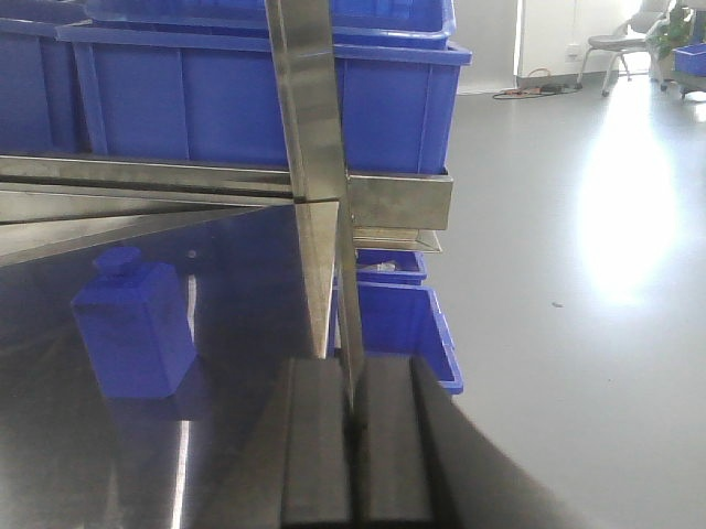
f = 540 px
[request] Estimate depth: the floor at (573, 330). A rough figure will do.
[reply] 1705 millimeters.
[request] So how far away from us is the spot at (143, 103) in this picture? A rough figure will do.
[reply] 652 millimeters.
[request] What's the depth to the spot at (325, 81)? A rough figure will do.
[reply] 579 millimeters.
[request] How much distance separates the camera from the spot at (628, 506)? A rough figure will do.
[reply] 1128 millimeters.
